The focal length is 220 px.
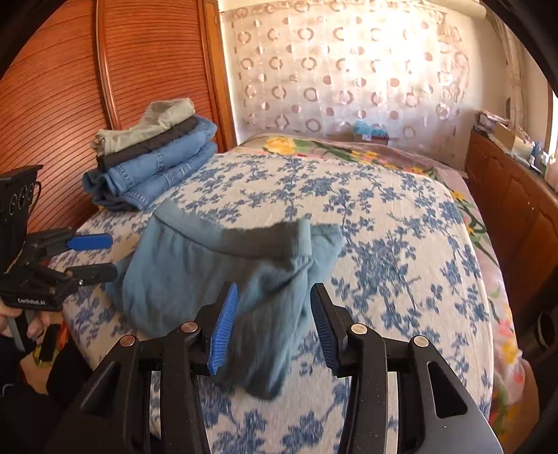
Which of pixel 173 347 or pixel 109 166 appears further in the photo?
pixel 109 166

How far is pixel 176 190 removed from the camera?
0.378m

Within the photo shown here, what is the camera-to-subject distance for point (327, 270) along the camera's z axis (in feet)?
0.656

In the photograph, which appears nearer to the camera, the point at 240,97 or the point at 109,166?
the point at 109,166

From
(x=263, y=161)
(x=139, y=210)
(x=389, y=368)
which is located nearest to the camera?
(x=389, y=368)

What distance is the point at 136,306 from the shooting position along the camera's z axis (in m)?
0.170

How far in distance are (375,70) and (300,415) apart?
2.118m

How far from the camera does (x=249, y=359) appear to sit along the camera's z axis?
0.119 meters

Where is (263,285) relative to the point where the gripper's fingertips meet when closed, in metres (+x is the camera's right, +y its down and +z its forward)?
(-0.008, 0.004, 0.029)

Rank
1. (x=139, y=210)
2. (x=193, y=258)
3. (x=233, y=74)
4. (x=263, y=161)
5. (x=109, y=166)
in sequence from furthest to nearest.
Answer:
1. (x=233, y=74)
2. (x=263, y=161)
3. (x=139, y=210)
4. (x=109, y=166)
5. (x=193, y=258)

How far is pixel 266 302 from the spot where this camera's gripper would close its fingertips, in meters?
0.023

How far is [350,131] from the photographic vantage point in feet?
5.847

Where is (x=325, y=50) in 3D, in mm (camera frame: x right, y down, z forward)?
(464, -1597, 1360)

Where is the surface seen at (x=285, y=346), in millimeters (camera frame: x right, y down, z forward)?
(8, 72, 122)

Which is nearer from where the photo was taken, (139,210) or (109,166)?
(109,166)

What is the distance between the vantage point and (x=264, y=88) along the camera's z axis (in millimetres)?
1826

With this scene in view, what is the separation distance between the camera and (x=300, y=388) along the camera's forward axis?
0.124 meters

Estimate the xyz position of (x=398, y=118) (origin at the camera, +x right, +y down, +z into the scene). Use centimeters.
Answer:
(112.6, -100.9, 149.3)

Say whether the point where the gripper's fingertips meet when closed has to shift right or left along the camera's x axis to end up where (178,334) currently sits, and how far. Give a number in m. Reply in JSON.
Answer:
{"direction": "left", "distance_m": 0.038}

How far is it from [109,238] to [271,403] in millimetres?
237

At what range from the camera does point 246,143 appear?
1362mm

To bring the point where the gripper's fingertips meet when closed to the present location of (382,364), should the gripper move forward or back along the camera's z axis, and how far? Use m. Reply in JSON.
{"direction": "back", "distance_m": 0.075}

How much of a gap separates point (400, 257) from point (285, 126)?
2.130m

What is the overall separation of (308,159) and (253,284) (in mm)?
329

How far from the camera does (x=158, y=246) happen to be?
206mm

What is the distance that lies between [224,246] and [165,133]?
11.60 inches

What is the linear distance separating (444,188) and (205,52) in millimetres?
1400
